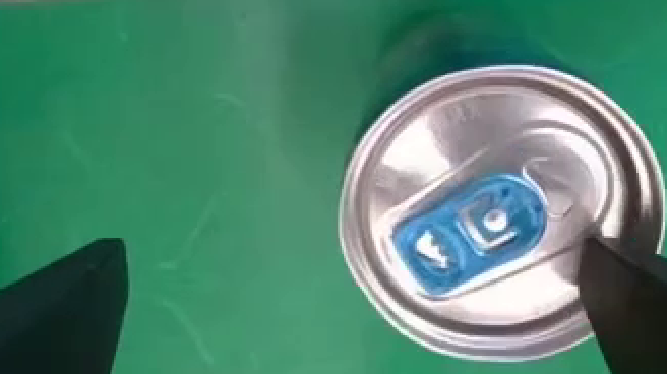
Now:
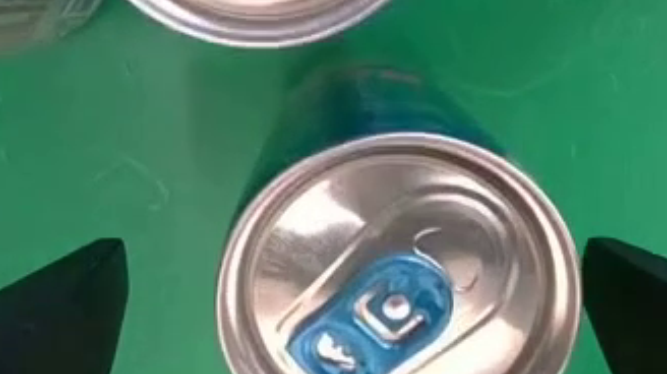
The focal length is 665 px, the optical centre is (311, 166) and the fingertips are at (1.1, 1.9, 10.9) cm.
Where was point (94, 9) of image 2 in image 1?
out of view
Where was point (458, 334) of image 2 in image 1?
[544, 254]
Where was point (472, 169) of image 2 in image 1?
[584, 111]
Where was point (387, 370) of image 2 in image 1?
[474, 274]
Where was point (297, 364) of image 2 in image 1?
[396, 253]
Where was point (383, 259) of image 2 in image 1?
[493, 175]
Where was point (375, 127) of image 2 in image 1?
[504, 60]
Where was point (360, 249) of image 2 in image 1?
[475, 163]
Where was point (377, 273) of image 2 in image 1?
[485, 187]
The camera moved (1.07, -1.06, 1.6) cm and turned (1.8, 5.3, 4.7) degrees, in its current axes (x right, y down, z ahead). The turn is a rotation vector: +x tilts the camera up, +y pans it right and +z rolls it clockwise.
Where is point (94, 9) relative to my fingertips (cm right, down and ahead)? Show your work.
Same point in image 1: out of view, so can't triangulate
Depth by eye ≈ 20.2 cm
Right of the camera = (x - centre x) · depth / focal length = (94 - 311) · 20.2 / 665 = -6.6 cm
Down from the camera = (y - centre y) · depth / focal length = (9 - 166) · 20.2 / 665 = -4.8 cm
Offset = (right, down, depth) - fingertips = (-6.6, -4.8, 20.2) - (1.1, 1.9, 10.9) = (-7.7, -6.7, 9.3) cm
Between the fingers? no
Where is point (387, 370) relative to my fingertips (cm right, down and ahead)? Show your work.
Same point in image 1: (474, 274)
Lens distortion: small
Corrected for the turn = (474, 274) rotated by (-1.8, -5.3, -4.7) degrees = (420, 282)
Parallax in y = 282 - 370 = -88 px
Pixels from centre = 282 - 166 = 116 px
Depth = (focal length · move down - pixels from centre · move ahead) / parallax = (665 · (-1.06) - 116 · 1.6) / (-88) = (-704.9 - 185.6) / (-88) = -890.5 / (-88) = 10.1 cm
Right of the camera = (x - centre x) · depth / focal length = (387 - 311) · 10.1 / 665 = 1.2 cm
Down from the camera = (y - centre y) · depth / focal length = (370 - 166) · 10.1 / 665 = 3.1 cm
Offset = (right, down, depth) - fingertips = (1.2, 3.1, 10.1) - (1.1, 1.9, 10.9) = (0.1, 1.2, -0.8) cm
Between the fingers? yes
